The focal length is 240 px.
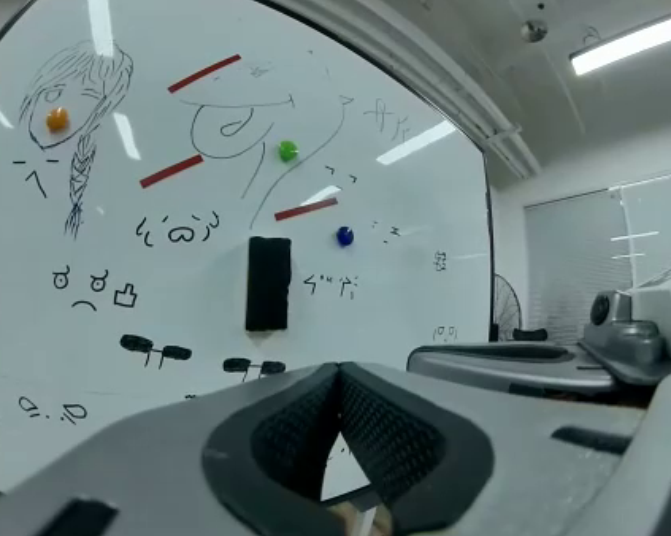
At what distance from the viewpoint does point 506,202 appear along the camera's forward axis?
245.4cm

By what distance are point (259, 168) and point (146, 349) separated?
26.3 centimetres

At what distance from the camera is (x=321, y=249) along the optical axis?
1.130ft

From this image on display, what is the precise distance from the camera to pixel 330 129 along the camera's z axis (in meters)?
0.362

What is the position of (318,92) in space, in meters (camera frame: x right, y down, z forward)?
(-0.030, -0.303, 0.351)

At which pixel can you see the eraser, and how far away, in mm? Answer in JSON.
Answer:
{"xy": [268, 284], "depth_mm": 273}

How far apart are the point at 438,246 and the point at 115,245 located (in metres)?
0.550

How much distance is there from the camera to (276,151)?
311 millimetres

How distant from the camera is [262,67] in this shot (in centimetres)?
29.7

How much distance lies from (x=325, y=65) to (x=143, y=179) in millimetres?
377

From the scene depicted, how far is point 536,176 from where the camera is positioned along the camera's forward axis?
2.173m

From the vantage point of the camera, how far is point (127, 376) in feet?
0.681

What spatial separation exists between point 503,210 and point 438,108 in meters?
2.598

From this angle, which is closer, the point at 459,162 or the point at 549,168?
the point at 459,162

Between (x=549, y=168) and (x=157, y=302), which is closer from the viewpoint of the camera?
(x=157, y=302)

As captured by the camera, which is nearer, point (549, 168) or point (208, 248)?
point (208, 248)

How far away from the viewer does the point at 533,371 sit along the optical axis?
0.085 m

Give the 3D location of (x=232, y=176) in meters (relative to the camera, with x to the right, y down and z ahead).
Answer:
(-0.133, -0.116, 0.279)
